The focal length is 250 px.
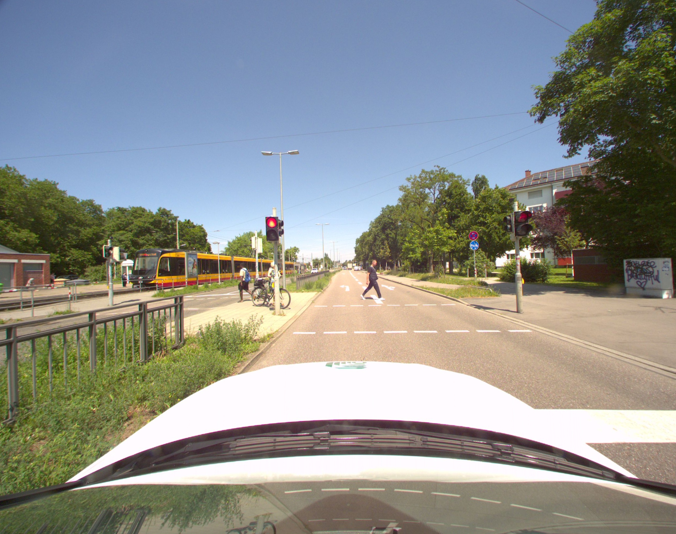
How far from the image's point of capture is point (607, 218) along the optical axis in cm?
1162

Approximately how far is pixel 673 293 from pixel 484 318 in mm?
8148

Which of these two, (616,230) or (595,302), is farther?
(616,230)

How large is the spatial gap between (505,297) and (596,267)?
38.9 ft

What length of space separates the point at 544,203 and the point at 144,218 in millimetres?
75424

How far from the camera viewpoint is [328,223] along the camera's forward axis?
41.8 m

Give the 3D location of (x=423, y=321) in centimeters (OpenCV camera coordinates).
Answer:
(224, 152, 697)

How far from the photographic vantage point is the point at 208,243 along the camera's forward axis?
75.6 metres

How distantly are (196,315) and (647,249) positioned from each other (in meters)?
18.1

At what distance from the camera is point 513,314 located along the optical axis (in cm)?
747

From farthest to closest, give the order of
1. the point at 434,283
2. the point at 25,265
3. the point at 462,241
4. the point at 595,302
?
the point at 462,241, the point at 25,265, the point at 434,283, the point at 595,302

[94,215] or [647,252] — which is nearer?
[647,252]

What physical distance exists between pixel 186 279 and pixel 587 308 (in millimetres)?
26339

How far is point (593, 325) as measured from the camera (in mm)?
5832

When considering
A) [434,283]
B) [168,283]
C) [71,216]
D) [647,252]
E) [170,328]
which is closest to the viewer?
[170,328]

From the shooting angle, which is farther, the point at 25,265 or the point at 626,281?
the point at 25,265

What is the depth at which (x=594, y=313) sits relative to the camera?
688 centimetres

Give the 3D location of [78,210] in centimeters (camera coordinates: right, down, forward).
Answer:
(-6631, -1354, 6357)

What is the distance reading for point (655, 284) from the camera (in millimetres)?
8939

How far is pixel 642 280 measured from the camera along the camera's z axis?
9.32 meters

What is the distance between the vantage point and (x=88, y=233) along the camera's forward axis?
6112 cm

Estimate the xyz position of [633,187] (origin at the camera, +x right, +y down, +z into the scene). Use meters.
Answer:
(11.83, -3.12, 10.30)

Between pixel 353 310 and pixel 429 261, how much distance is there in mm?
30940
